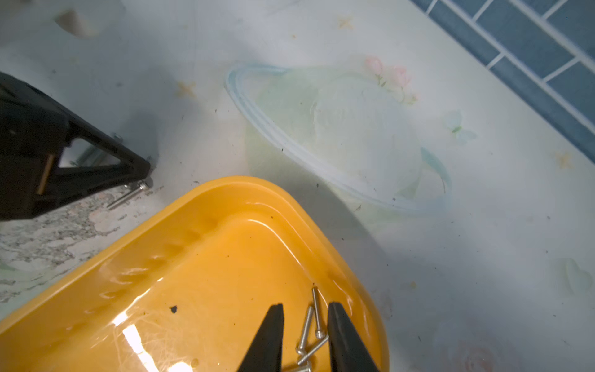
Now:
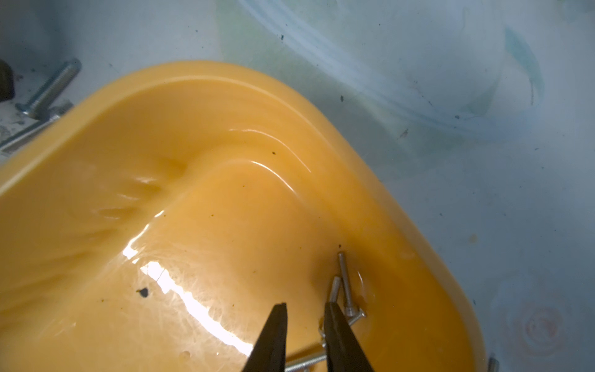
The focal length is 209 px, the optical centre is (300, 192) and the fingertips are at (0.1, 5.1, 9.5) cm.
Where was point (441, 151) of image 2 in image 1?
[384, 220]
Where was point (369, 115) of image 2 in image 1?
[335, 196]
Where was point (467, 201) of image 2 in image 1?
[405, 257]
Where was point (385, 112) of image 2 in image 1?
[345, 194]
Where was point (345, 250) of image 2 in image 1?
[317, 286]
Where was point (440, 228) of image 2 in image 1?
[387, 275]
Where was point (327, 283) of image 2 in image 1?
[301, 313]
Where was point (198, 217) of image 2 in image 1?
[219, 256]
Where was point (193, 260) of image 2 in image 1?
[211, 287]
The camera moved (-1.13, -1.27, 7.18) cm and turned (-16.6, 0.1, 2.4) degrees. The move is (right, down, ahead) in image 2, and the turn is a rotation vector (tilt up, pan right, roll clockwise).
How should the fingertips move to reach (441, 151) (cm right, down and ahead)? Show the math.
In image 1: (384, 220)
Lens distortion: small
Without the rotation = (384, 220) rotated by (16.6, -0.1, -2.4) degrees = (384, 155)
Disparity in x = 384 − 441 = -57 px
Pixels from centre = 384 − 300 = 84 px
Depth = (focal length × move right − pixels from centre × move ahead) / disparity = (209 × (-1.13) − 84 × 7.18) / (-57) = (-236.17 − 603.12) / (-57) = -839.29 / (-57) = 14.7 cm
Right of the camera ≈ 9.9 cm
Down from the camera ≈ -2.7 cm
Offset = (right, down, depth) − fingertips = (9.9, -2.7, 14.7) − (0.1, 5.1, 9.5) = (9.8, -7.8, 5.2) cm
Would the fingertips close on that exact spot? no
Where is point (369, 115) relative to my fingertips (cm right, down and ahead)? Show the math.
In image 1: (335, 196)
Lens distortion: small
Without the rotation = (335, 196) rotated by (16.6, -0.1, -2.4) degrees = (335, 132)
Disparity in x = 335 − 369 = -34 px
Pixels from centre = 335 − 300 = 35 px
Depth = (focal length × move right − pixels from centre × move ahead) / disparity = (209 × (-1.13) − 35 × 7.18) / (-34) = (-236.17 − 251.3) / (-34) = -487.47 / (-34) = 14.3 cm
Right of the camera ≈ 4.7 cm
Down from the camera ≈ -4.9 cm
Offset = (right, down, depth) − fingertips = (4.7, -4.9, 14.3) − (0.1, 5.1, 9.5) = (4.6, -10.0, 4.8) cm
Would the fingertips close on that exact spot? no
